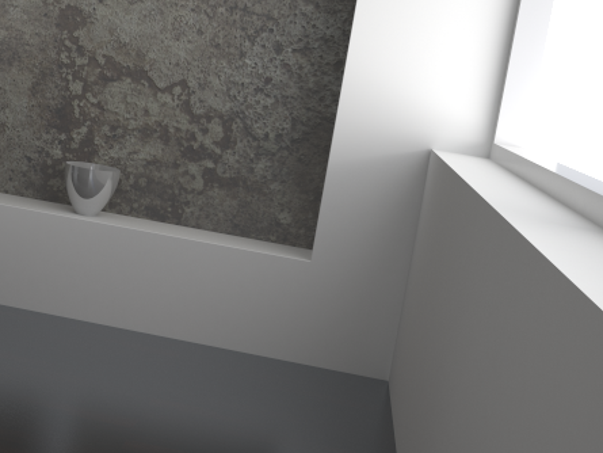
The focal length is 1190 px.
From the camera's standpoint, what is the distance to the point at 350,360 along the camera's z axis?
4.50 metres

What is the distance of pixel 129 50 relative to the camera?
467 centimetres

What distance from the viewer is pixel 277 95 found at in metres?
4.66

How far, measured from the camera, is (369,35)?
4.34 m

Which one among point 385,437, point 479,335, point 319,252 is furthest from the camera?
point 319,252

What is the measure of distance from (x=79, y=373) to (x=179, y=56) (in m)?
1.44

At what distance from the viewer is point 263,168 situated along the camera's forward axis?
4.70 meters

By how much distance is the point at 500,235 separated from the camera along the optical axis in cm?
230

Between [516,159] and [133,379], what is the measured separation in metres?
1.40

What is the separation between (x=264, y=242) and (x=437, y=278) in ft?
4.79

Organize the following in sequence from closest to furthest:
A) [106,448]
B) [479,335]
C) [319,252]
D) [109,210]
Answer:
[479,335] < [106,448] < [319,252] < [109,210]

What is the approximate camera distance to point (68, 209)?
464cm

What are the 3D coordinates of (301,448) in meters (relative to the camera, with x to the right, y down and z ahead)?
(0.00, 0.64, 3.52)

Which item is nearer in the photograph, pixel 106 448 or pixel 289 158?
pixel 106 448

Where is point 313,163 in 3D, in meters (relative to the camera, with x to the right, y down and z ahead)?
(0.05, -0.25, 4.69)

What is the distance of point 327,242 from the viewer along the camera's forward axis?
4444mm

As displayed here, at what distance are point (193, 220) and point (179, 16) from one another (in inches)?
31.7

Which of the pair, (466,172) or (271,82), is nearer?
(466,172)

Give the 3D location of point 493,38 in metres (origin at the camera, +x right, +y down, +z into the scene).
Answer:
(0.68, -0.67, 4.33)

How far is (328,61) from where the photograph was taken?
183 inches

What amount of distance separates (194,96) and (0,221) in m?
0.90

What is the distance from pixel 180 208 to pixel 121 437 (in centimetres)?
158

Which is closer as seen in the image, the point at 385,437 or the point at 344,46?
the point at 385,437
